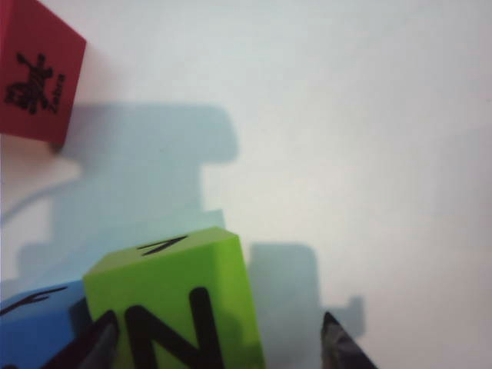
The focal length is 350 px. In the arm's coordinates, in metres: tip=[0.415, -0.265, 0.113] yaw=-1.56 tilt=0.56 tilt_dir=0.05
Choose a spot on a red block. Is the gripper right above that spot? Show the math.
Red block: at (41, 50)
Where the gripper would land: (224, 306)
Offset right in the image ≈ -0.074 m
Offset up in the image ≈ 0.090 m
Image right, in the arm's axes = (cos(yaw), sin(yaw)) = (cos(-1.56), sin(-1.56)) = (0.011, -1.000)
Image up, in the arm's axes = (-sin(yaw), cos(yaw)) = (1.000, 0.011)
Move = offset right × image right + offset up × image up = -0.074 × (0.011, -1.000) + 0.090 × (1.000, 0.011) = (0.089, 0.075) m
Target = tip + move = (0.415, -0.265) + (0.089, 0.075) = (0.504, -0.190) m
Distance to move = √(0.089² + 0.075²) = 0.116 m
Lined up (within 0.02 m)? 0.116 ≥ 0.02, so no
